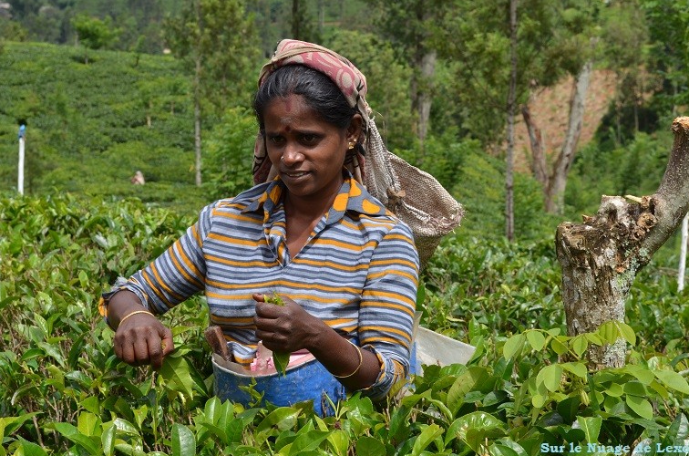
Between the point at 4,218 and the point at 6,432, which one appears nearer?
the point at 6,432

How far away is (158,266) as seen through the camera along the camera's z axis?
2170 mm

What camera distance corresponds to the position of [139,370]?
2275mm

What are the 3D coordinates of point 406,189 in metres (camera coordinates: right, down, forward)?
(0.20, -0.13, 2.58)

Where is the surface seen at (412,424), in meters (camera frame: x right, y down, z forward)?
(0.15, 0.44, 1.77)

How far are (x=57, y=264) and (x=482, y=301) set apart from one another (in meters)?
1.82

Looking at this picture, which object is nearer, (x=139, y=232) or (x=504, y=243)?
(x=139, y=232)

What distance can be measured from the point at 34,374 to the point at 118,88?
1401 inches

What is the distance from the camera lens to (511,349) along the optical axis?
167cm

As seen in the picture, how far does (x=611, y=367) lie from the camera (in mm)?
2120

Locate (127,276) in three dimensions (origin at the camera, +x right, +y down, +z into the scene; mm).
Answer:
(-956, 214, 3513)

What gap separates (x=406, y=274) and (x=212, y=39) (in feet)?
62.3

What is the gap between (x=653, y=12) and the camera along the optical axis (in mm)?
8149

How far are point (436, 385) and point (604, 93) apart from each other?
40.2 meters

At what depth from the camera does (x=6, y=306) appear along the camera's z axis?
2749 millimetres

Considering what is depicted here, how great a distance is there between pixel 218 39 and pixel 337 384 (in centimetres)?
1910

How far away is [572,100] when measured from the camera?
18.6 metres

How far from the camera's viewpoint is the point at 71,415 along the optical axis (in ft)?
6.74

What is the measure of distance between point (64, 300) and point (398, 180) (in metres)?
1.25

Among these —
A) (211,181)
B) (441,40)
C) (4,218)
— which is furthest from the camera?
(211,181)

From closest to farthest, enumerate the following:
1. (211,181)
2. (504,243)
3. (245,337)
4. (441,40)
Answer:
(245,337), (504,243), (441,40), (211,181)

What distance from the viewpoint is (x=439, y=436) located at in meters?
1.66

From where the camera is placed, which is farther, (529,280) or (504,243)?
(504,243)
